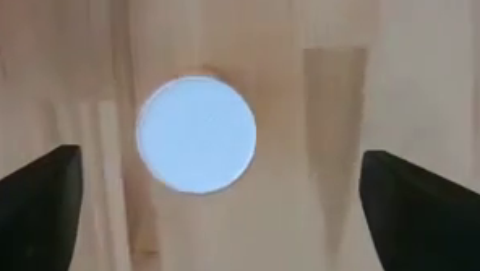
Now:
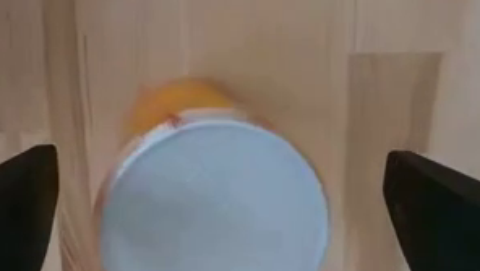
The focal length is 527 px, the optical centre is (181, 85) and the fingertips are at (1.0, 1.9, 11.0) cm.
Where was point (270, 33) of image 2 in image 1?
[251, 35]
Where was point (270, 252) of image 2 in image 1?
[225, 146]
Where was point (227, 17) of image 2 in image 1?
[223, 26]
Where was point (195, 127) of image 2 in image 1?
[183, 82]
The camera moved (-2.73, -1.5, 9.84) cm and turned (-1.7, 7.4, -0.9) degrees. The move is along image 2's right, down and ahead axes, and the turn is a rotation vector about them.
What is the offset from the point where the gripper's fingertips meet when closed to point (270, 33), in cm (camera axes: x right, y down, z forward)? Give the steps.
In image 1: (251, 35)
Lens distortion: small
Corrected for the turn = (251, 35) rotated by (1.7, -7.4, 0.9) degrees = (184, 20)
Parallax in x = 184 - 270 = -86 px
Pixels from centre = 184 - 181 = 3 px
Depth = (focal length × move right - pixels from centre × move ahead) / parallax = (527 × (-2.73) - 3 × 9.84) / (-86) = (-1438.71 - 29.52) / (-86) = -1468.23 / (-86) = 17.1 cm
Right of the camera = (x - centre x) × depth / focal length = (270 - 181) × 17.1 / 527 = 2.9 cm
Down from the camera = (y - centre y) × depth / focal length = (33 - 85) × 17.1 / 527 = -1.7 cm
Offset = (right, down, depth) - fingertips = (2.9, -1.7, 17.1) - (1.0, 1.9, 11.0) = (1.9, -3.6, 6.1) cm
Between the fingers? no
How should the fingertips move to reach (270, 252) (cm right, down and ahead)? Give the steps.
In image 1: (225, 146)
Lens distortion: small
Corrected for the turn = (225, 146) rotated by (1.7, -7.4, 0.9) degrees = (156, 130)
Parallax in y = 130 - 252 = -122 px
Pixels from centre = 130 - 85 = 45 px
Depth = (focal length × move down - pixels from centre × move ahead) / parallax = (527 × (-1.5) - 45 × 9.84) / (-122) = (-790.5 - 442.8) / (-122) = -1233.3 / (-122) = 10.1 cm
Right of the camera = (x - centre x) × depth / focal length = (270 - 181) × 10.1 / 527 = 1.7 cm
Down from the camera = (y - centre y) × depth / focal length = (252 - 85) × 10.1 / 527 = 3.2 cm
Offset = (right, down, depth) - fingertips = (1.7, 3.2, 10.1) - (1.0, 1.9, 11.0) = (0.7, 1.3, -0.9) cm
Between the fingers? yes
